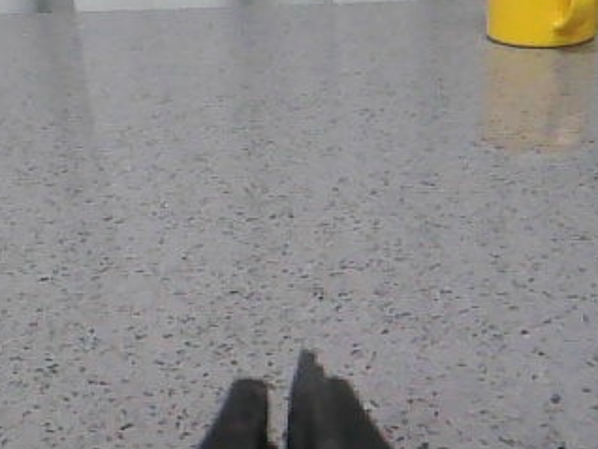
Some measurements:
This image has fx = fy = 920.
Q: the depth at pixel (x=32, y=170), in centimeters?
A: 41.6 centimeters.
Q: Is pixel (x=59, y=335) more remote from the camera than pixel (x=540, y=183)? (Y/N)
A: N.
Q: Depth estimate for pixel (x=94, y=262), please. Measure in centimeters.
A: 33.0 centimeters.
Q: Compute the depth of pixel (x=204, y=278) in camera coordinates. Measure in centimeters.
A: 31.4 centimeters.
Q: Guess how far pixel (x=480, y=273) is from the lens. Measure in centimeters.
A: 30.8 centimeters.
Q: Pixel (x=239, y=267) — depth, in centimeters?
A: 32.0 centimeters.
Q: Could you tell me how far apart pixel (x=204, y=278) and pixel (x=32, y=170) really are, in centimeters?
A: 14.1 centimeters.
